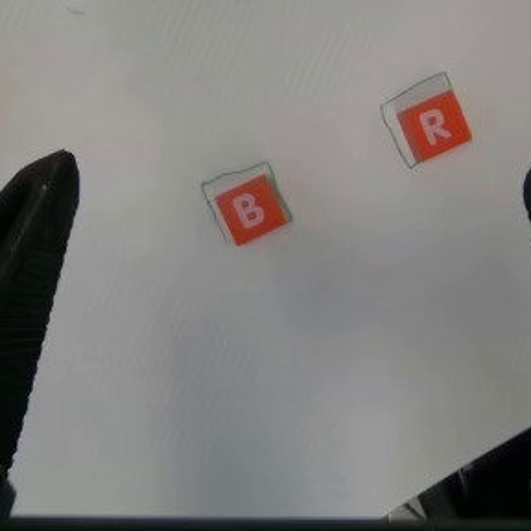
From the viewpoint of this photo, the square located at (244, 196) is 318 mm away.
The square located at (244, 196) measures 35 mm across.
